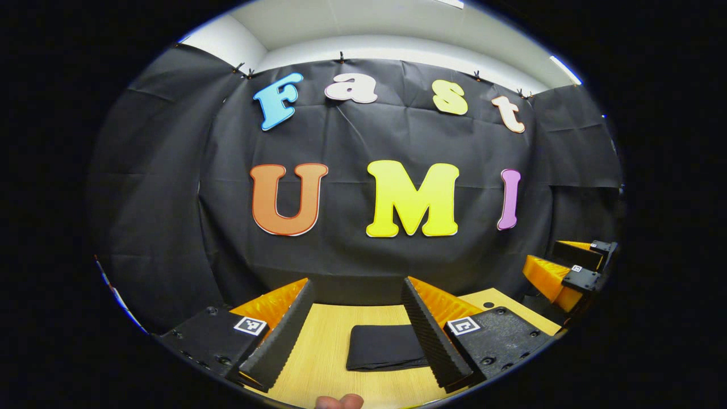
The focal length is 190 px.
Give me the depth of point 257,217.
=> Approximately 59.3 cm.
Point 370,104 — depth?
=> It's about 57.8 cm away.
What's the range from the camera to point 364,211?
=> Estimated at 60.6 cm.
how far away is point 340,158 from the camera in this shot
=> Close to 59.6 cm.
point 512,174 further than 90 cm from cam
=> Nope.
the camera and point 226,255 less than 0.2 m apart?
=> Nope.
